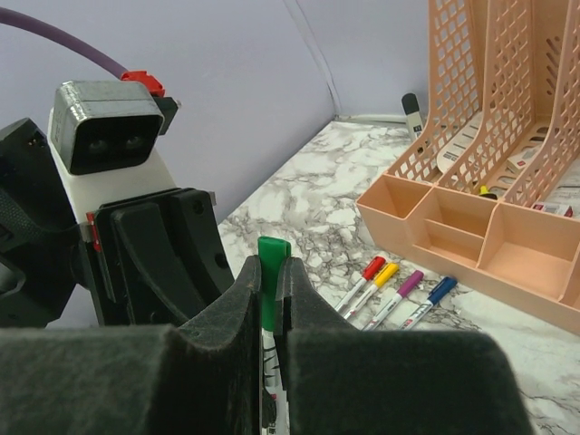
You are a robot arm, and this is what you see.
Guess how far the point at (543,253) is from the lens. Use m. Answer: 0.380 m.
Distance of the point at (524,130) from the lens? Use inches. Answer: 21.2 in.
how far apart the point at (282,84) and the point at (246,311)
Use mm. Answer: 791 mm.
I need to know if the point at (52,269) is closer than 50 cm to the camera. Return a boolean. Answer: True
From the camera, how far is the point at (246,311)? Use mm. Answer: 88 mm.
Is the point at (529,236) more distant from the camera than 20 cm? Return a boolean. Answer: True
